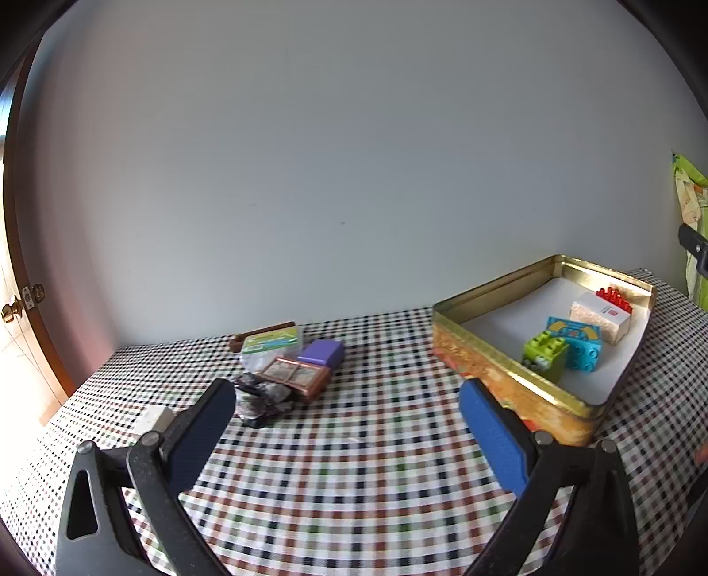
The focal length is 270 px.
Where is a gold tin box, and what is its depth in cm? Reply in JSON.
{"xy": [569, 409], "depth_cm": 12.0}
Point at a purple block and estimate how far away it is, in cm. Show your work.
Location: (323, 352)
Edges: (307, 347), (343, 358)
Span in pixels = sqrt((343 - 307)^2 + (358 - 347)^2) = 38 px
Actual span ≈ 4.2 cm
Distance from the camera = focal length * actual span / span in pixels = 270 * 4.2 / 38 = 29.8 cm
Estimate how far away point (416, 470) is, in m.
0.162
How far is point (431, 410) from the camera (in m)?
0.213
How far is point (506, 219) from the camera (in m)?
0.337
